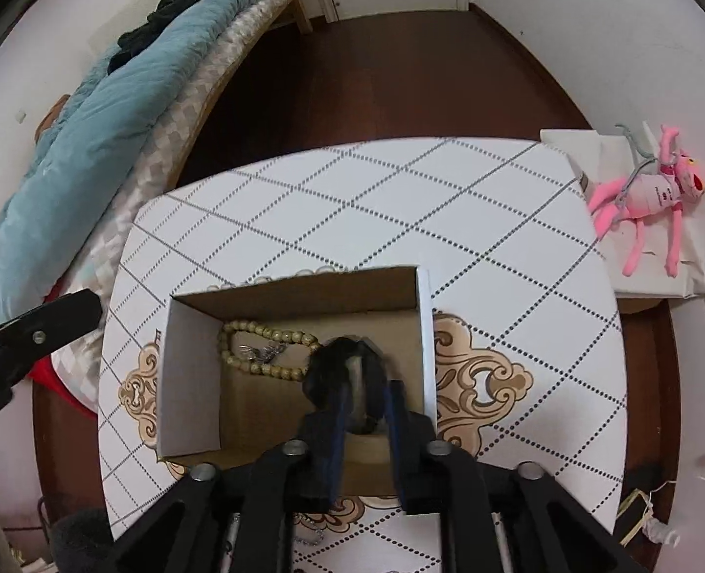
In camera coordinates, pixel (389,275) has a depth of 16.6 cm.
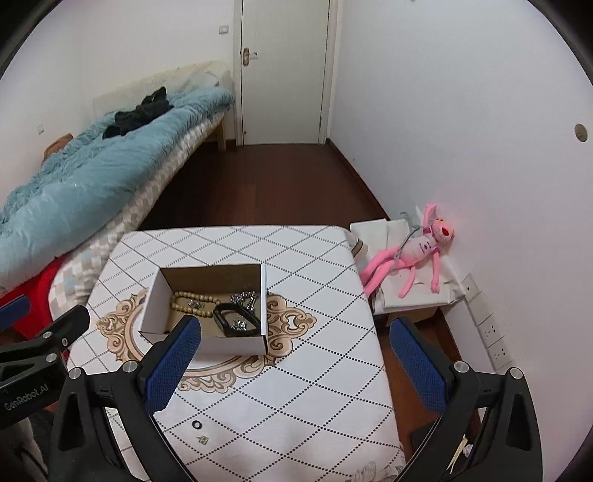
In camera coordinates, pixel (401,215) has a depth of 96.9 cm.
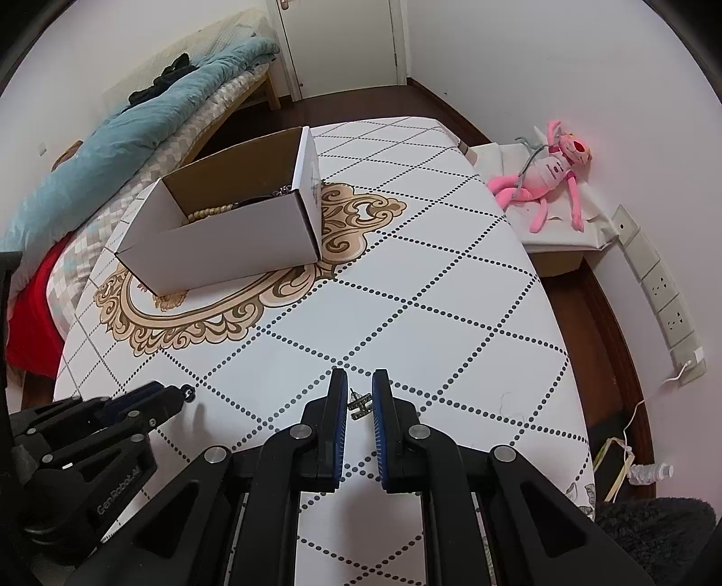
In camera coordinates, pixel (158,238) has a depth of 16.5 cm.
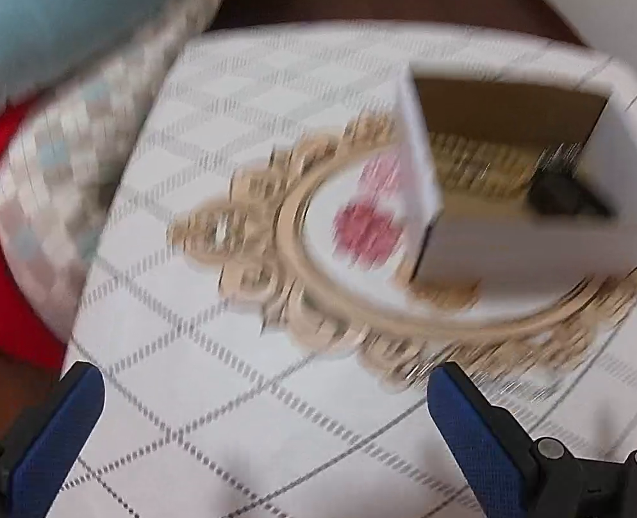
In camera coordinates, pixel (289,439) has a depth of 19.6 cm.
